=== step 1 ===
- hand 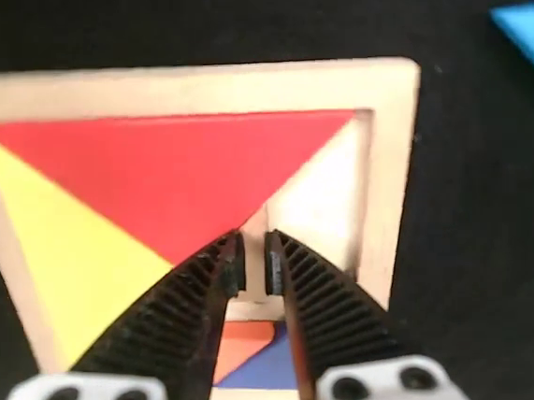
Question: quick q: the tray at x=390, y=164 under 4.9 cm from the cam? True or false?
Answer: false

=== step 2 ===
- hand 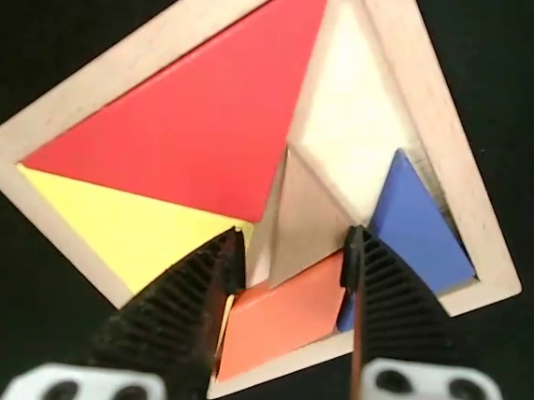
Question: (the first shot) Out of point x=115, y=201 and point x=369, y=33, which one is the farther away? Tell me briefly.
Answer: Farther: point x=115, y=201

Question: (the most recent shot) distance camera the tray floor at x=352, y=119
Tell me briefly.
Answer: Somewhere near 11.6 cm.

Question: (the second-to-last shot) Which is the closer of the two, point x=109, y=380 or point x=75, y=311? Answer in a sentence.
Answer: Point x=109, y=380 is closer to the camera.

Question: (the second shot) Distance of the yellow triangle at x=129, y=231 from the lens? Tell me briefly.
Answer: Roughly 13.3 cm from the viewpoint.

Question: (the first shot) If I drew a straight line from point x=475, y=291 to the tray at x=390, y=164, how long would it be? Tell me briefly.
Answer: approx 6.1 cm

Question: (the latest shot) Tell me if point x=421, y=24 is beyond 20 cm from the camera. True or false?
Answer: false

